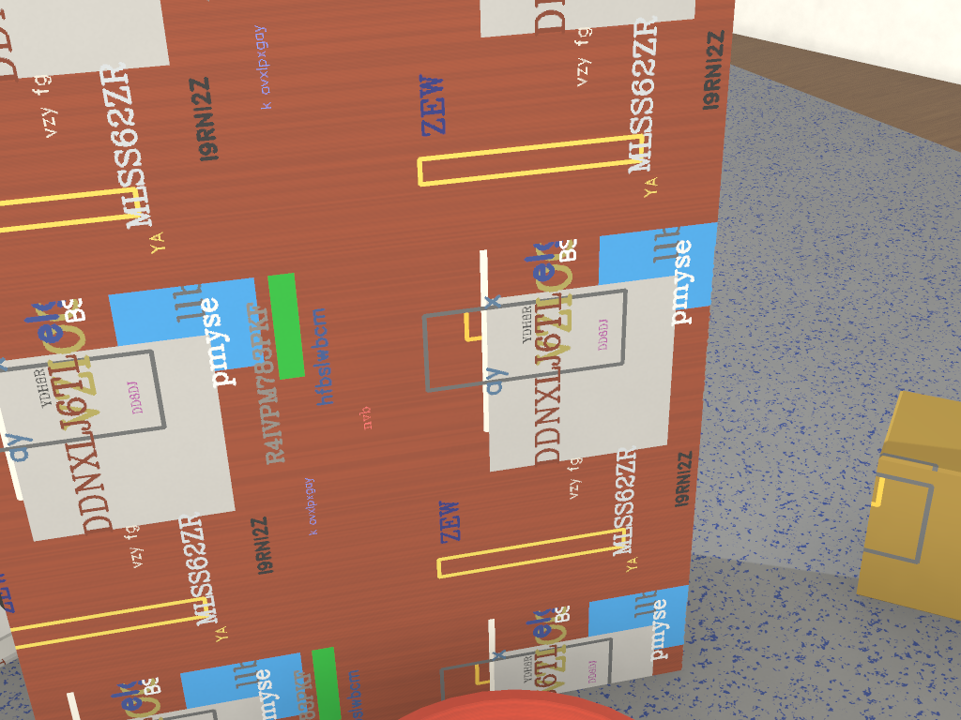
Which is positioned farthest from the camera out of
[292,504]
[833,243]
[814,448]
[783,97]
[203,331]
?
[783,97]

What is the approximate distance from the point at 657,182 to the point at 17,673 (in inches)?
8.40

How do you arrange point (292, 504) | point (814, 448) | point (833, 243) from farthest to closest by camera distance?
point (833, 243) → point (814, 448) → point (292, 504)

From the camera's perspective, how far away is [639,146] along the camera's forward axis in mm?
256

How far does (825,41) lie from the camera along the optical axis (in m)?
3.672

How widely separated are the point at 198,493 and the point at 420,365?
0.055 m

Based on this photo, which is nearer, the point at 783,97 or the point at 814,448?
the point at 814,448

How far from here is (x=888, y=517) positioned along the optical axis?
342mm

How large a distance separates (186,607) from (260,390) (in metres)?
0.058

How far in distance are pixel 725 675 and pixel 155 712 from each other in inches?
5.66

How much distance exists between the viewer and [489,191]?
25.4cm

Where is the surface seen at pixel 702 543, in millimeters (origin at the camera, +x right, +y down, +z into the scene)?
(66, 54, 380)

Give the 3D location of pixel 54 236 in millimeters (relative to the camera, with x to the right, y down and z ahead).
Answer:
(-79, -23, 238)

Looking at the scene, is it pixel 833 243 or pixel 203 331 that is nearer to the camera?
pixel 203 331

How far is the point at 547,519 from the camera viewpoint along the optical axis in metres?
0.299

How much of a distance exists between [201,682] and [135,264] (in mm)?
108

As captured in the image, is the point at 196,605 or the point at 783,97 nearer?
the point at 196,605

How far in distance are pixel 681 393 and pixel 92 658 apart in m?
0.146

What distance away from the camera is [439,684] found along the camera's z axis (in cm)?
31.7

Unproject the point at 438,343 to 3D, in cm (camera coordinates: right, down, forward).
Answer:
(-0.9, -0.3, 26.8)

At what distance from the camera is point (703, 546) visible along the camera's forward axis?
14.91 inches

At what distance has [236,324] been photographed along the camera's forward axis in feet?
0.838

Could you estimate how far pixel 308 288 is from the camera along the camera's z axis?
25.5 centimetres
